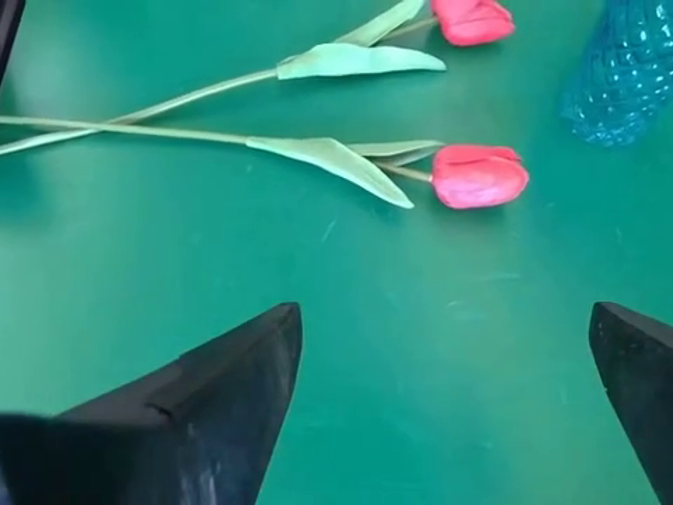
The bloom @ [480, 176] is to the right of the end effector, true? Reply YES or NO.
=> YES
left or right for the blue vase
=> Right!
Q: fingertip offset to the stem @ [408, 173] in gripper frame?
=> Estimate: 0.6 cm left, 0.6 cm up and 15.9 cm forward.
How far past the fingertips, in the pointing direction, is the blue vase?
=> It's 12.9 cm.
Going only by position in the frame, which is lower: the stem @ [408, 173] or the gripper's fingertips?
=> In the frame, the gripper's fingertips appear lower than the stem @ [408, 173].
